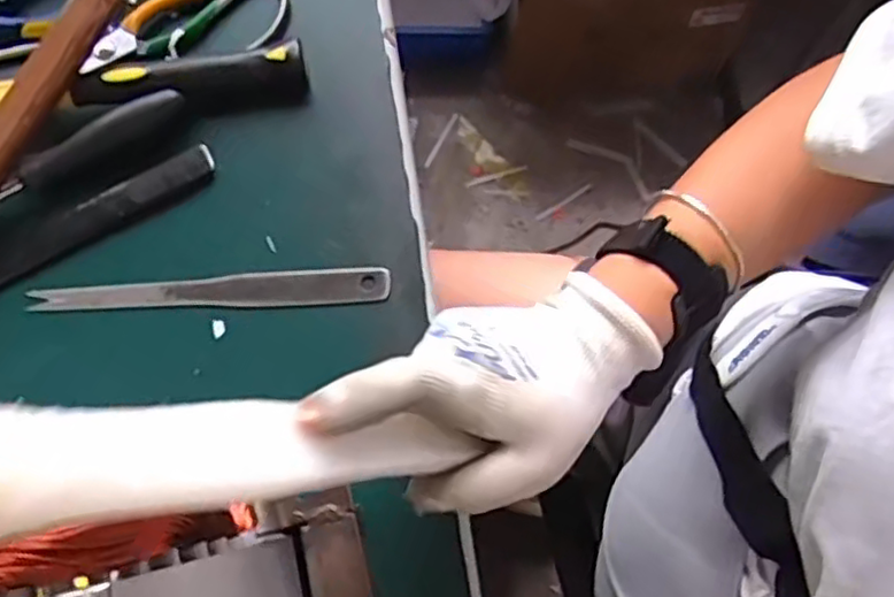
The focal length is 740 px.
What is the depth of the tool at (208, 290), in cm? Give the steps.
Edges: (29, 303), (390, 285)
Physical size across the line of sight ≈ 20.8 cm
Size in the image = sqrt((390 - 29)^2 + (303 - 285)^2) = 361 px
Depth = focal length * physical size / size in the image = 740 * 20.8 / 361 = 42.6 cm
